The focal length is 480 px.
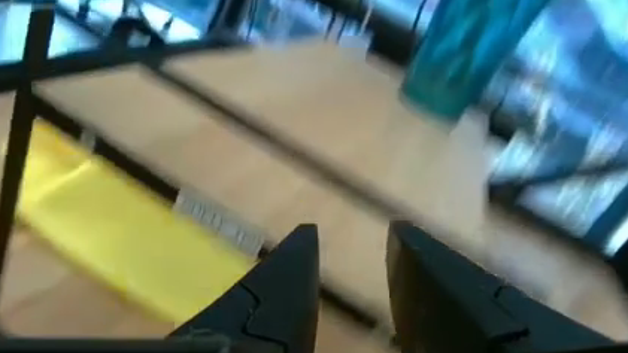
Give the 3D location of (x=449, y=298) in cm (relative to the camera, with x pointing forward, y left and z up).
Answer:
(7.1, -2.0, -1.8)

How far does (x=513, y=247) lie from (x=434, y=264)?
60.2 cm

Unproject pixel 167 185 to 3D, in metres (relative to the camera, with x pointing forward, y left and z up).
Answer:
(0.168, 0.051, -0.003)

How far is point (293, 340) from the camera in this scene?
6.7cm

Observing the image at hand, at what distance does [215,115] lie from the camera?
223 mm

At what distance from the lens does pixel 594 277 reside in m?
0.672

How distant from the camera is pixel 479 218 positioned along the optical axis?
25.9cm

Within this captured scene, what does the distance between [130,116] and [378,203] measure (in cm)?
11.2

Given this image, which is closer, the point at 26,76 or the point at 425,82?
the point at 26,76

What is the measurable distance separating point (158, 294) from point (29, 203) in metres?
0.105

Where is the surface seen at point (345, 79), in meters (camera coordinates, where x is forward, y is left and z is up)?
(0.385, -0.025, 0.077)

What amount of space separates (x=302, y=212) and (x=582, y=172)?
64.9 cm

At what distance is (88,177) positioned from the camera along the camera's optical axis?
0.316 meters

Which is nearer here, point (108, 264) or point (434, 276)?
point (434, 276)

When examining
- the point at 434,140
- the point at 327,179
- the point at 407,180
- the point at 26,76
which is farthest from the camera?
the point at 434,140

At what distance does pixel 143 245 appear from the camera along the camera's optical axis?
0.321 meters

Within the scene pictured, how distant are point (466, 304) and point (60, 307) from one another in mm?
264

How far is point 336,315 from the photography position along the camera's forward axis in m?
0.160

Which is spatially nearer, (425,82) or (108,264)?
(108,264)

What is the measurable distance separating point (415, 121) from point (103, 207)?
0.753 feet

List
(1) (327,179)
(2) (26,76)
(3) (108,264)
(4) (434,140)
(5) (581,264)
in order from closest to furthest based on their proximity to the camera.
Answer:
(2) (26,76), (1) (327,179), (3) (108,264), (4) (434,140), (5) (581,264)

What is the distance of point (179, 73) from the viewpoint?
0.246 m

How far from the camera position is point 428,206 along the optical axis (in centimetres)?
24.1
